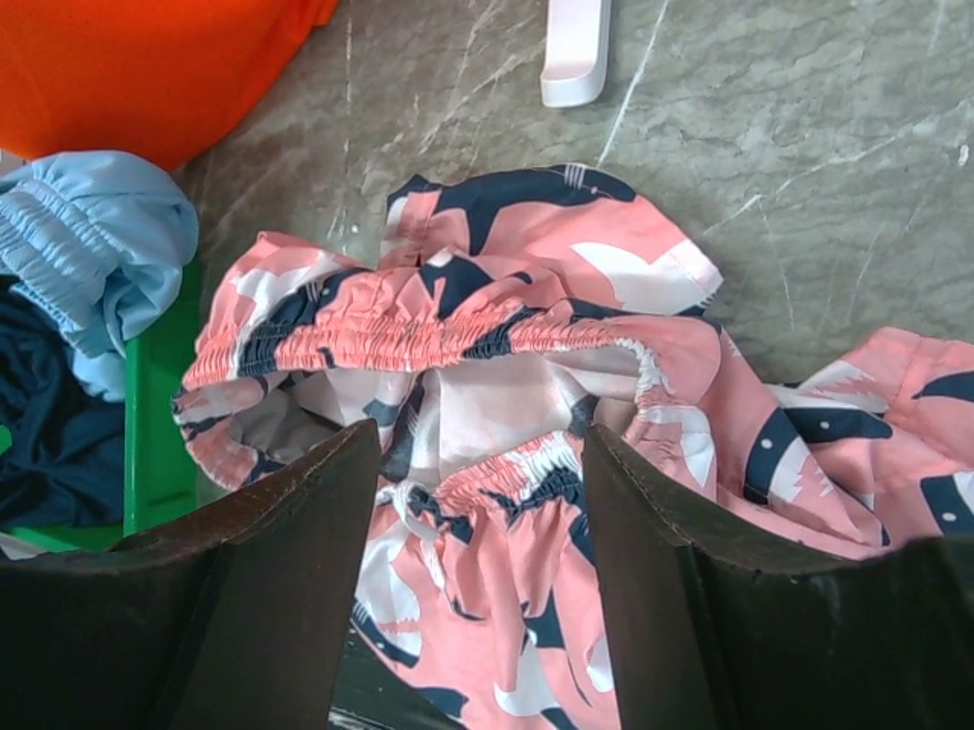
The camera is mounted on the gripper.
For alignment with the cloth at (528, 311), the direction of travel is right.
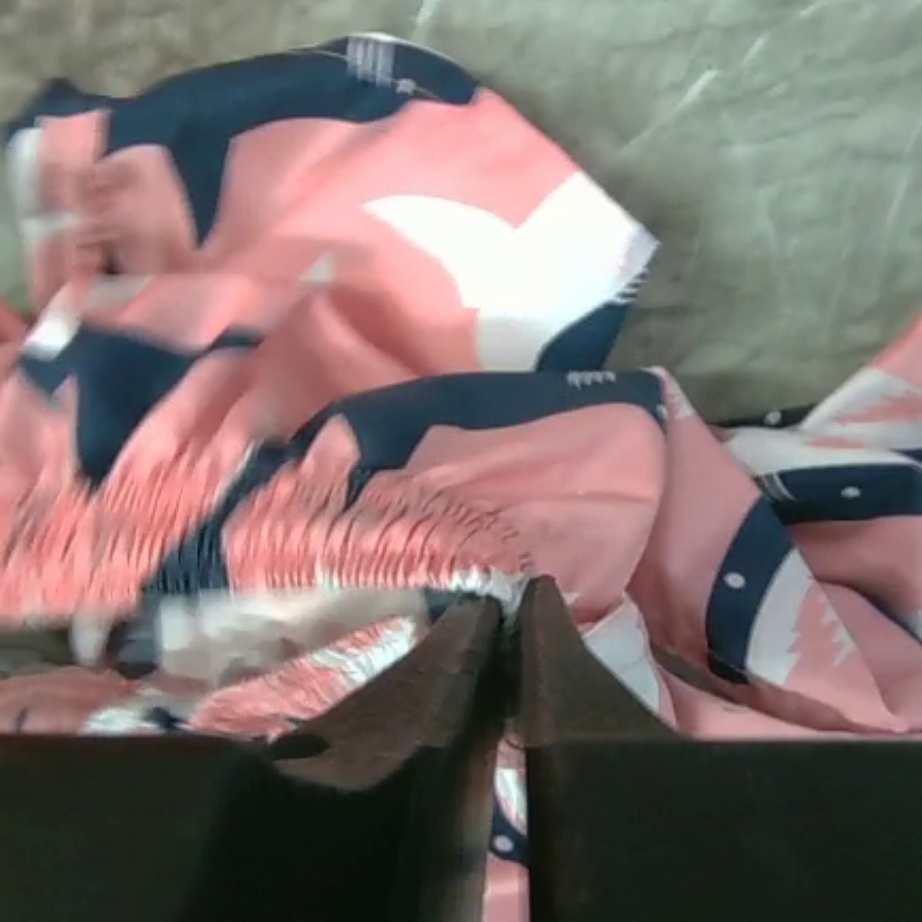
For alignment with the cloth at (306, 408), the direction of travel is left.
